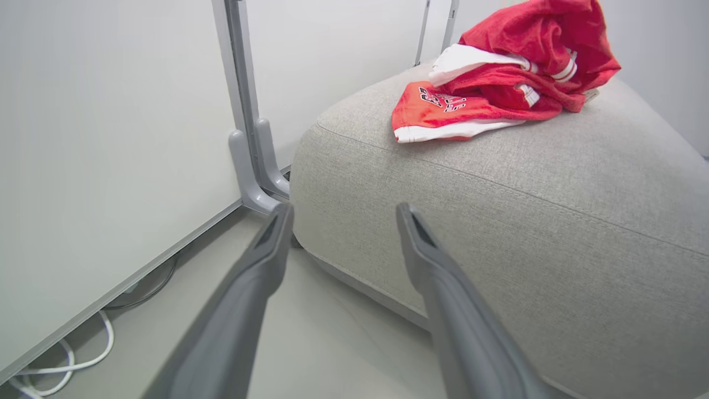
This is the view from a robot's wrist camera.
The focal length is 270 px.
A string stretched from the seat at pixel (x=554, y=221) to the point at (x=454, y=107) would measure 6.8 in.
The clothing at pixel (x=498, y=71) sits 12.5 in from the camera.
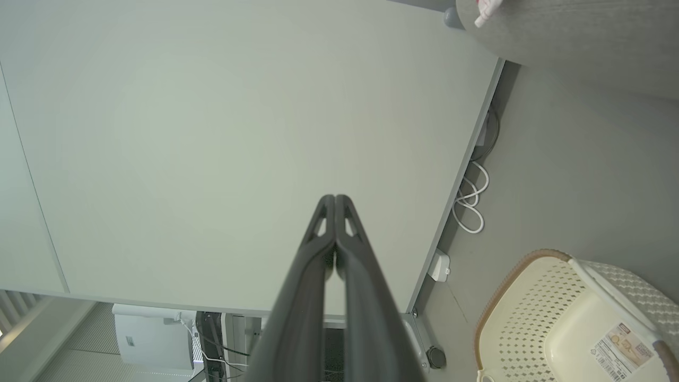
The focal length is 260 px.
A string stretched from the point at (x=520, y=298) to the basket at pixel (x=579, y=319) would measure 4.4 in.
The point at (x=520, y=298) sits 17.3 in from the camera.
